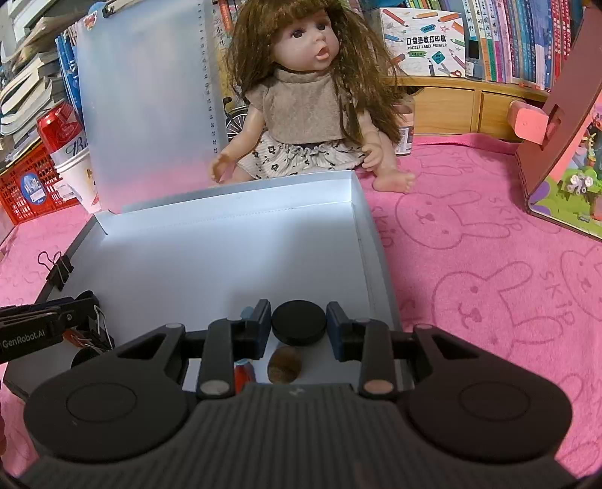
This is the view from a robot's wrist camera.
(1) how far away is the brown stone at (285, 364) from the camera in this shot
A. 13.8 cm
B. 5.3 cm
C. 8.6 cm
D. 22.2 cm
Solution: A
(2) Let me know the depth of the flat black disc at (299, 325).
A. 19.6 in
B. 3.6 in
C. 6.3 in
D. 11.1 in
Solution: C
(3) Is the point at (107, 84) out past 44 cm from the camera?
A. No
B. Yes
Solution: A
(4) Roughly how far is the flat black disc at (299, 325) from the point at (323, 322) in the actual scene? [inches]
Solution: 0.6 in
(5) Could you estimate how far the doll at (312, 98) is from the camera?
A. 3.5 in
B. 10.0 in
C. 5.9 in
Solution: B
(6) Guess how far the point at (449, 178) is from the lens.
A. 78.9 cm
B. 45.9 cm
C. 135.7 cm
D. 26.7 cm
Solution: D
